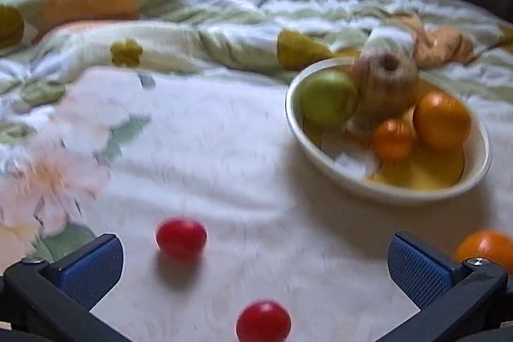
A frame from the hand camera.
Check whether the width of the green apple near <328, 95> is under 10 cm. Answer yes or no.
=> Yes.
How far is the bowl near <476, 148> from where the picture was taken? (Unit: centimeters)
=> It's 36.2 cm away.
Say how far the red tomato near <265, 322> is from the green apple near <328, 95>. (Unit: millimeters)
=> Estimated: 210 mm.
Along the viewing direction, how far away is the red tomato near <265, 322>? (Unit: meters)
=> The camera is 0.229 m from the red tomato near <265, 322>.
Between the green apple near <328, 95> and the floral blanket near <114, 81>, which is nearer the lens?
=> The green apple, it seems.
